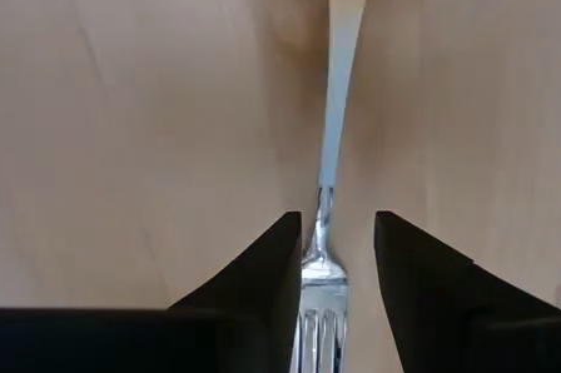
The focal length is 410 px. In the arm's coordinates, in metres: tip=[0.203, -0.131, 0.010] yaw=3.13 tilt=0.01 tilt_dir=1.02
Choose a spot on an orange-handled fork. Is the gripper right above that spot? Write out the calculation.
Orange-handled fork: at (332, 142)
Going straight down, the gripper lands at: (331, 188)
Offset right in the picture ≈ 0.001 m
Offset up in the picture ≈ 0.016 m
Picture right, in the arm's axes = (cos(yaw), sin(yaw)) = (cos(3.13), sin(3.13)) = (-1.000, 0.012)
Picture up, in the arm's axes = (-sin(yaw), cos(yaw)) = (-0.012, -1.000)
Move = offset right × picture right + offset up × picture up = 0.001 × (-1.000, 0.012) + 0.016 × (-0.012, -1.000) = (-0.001, -0.016) m
Target = tip + move = (0.203, -0.131) + (-0.001, -0.016) = (0.202, -0.147) m
Length of the move = √((-0.001)² + (-0.016)²) = 0.016 m
Lined up (within 0.02 m)? 0.016 < 0.02, so yes
